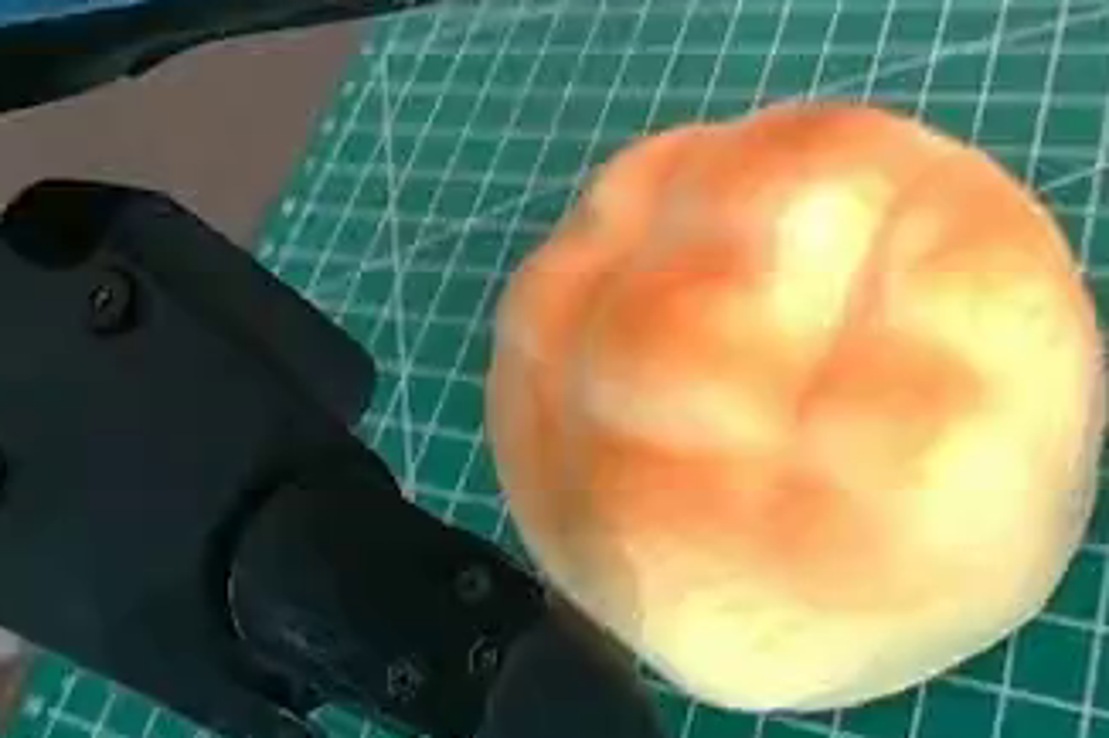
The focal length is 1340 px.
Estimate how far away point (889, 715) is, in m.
0.164
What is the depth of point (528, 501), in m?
0.158
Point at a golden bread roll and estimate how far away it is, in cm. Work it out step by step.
Location: (794, 369)
Endpoints: (500, 472), (1099, 344)
Span in pixels = √((1099 - 500)² + (472 - 344)²) = 613 px
True span ≈ 7.1 cm
Distance from the camera = focal length · true span / span in pixels = 1340 · 7.1 / 613 = 15.5 cm
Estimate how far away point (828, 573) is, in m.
0.135
